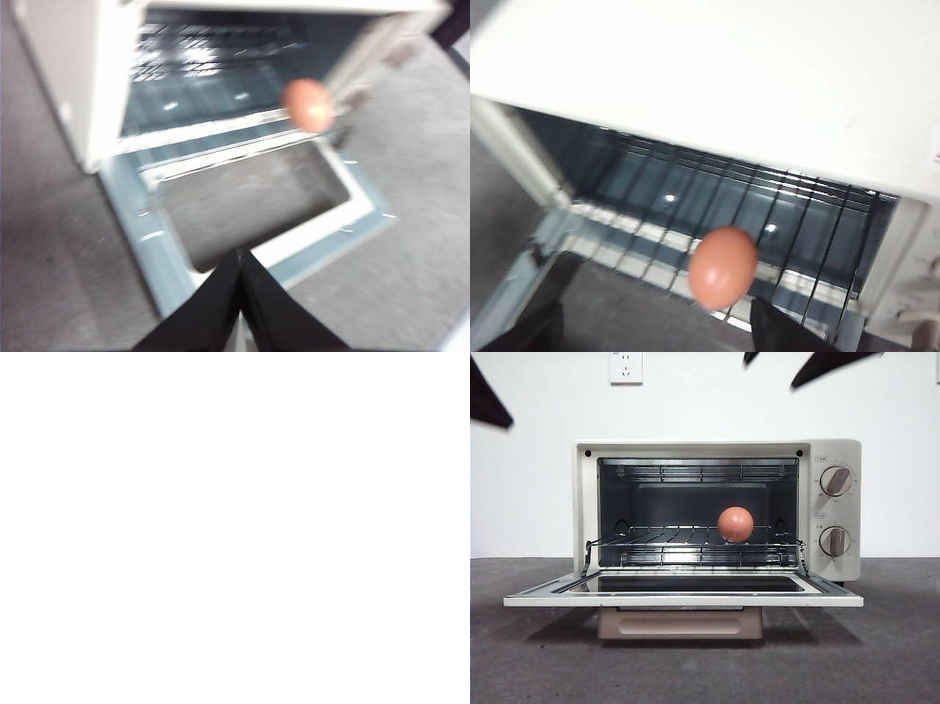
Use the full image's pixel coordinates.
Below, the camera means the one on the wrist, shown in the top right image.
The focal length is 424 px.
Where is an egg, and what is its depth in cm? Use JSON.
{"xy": [723, 266], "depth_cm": 28.2}
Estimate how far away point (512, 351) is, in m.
0.09
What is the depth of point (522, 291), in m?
0.42
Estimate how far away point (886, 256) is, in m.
0.22
